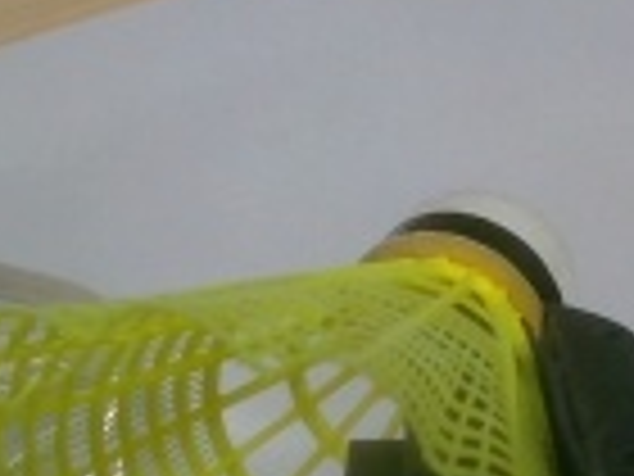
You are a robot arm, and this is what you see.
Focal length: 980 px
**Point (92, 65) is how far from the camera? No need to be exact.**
Measured from the camera, point (92, 65) is 405 millimeters away.

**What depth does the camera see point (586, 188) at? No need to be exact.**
Point (586, 188) appears at a camera distance of 416 millimeters.

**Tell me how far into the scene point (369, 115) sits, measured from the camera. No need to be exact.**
The distance from the camera to point (369, 115) is 416 millimeters.

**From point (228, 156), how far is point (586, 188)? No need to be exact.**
The distance from point (228, 156) to point (586, 188) is 152 millimeters.

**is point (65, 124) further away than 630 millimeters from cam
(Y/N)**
N

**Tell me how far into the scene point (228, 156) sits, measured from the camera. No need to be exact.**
The z-distance from the camera to point (228, 156) is 394 millimeters.

